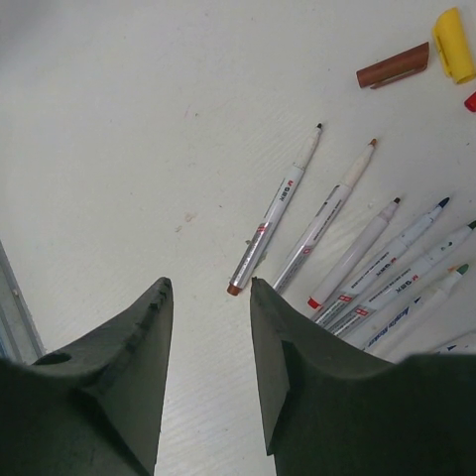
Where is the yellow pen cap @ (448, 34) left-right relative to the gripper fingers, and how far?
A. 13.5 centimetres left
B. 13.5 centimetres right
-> B
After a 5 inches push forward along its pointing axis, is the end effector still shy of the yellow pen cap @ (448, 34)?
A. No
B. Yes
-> B
